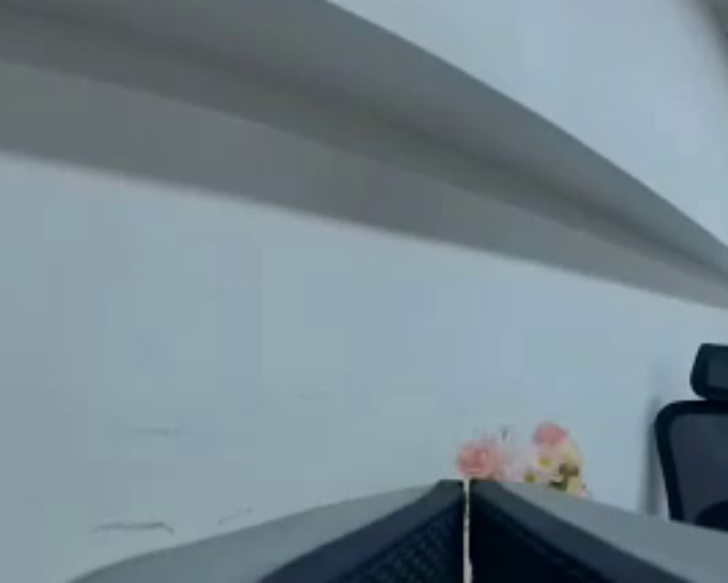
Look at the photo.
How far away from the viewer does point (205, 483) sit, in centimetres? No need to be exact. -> roughly 42 cm
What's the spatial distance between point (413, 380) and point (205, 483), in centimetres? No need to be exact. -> roughly 28 cm
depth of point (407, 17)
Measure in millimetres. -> roughly 392 mm
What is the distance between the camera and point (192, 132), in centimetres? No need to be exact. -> roughly 45 cm
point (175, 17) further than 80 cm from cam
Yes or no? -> no
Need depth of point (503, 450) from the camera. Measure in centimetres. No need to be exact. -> roughly 38 cm
